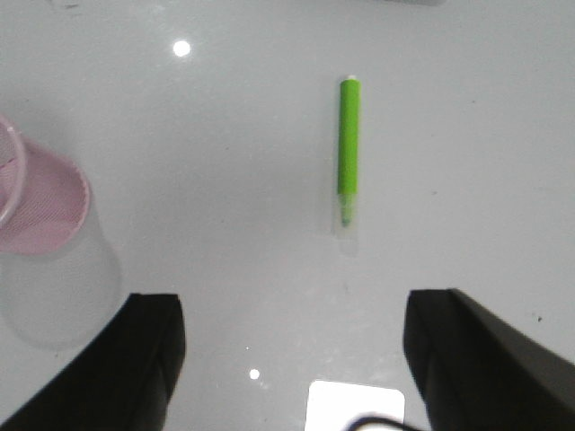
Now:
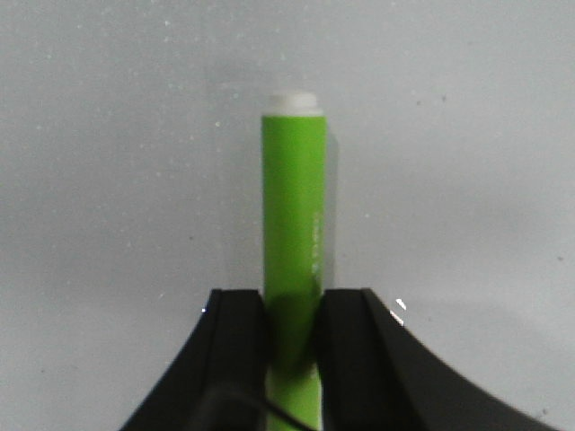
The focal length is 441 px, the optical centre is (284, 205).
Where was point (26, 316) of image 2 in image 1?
[252, 152]
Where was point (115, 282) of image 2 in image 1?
[285, 140]
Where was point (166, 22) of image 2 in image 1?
[308, 63]
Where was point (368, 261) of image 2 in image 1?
[370, 134]
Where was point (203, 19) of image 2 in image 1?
[319, 62]
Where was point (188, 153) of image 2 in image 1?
[312, 99]
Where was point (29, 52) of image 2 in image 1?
[267, 69]
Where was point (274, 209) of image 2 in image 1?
[343, 105]
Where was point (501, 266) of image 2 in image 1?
[413, 136]
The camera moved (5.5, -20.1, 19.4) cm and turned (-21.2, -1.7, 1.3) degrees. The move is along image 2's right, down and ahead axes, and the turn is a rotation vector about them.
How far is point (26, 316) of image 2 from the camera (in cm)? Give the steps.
Match in image 1: (252, 152)
Lens distortion: small
Without the rotation = (252, 152) rotated by (21.2, 1.7, -1.3) degrees = (259, -29)
Disparity in y = -29 − 316 = -345 px
Pixels from centre = -29 − 205 = -234 px
Depth = (focal length × move down − pixels from centre × move ahead) ÷ disparity = (441 × (-20.1) − (-234) × 19.4) ÷ (-345) = (-8864.1 − (-4539.6)) ÷ (-345) = -4324.5 ÷ (-345) = 12.5 cm
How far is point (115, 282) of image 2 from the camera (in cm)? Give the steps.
Match in image 1: (285, 140)
Lens distortion: small
Without the rotation = (285, 140) rotated by (21.2, 1.7, -1.3) degrees = (296, -46)
Disparity in y = -46 − 282 = -328 px
Pixels from centre = -46 − 205 = -251 px
Depth = (focal length × move down − pixels from centre × move ahead) ÷ disparity = (441 × (-20.1) − (-251) × 19.4) ÷ (-328) = (-8864.1 − (-4869.4)) ÷ (-328) = -3994.7 ÷ (-328) = 12.2 cm
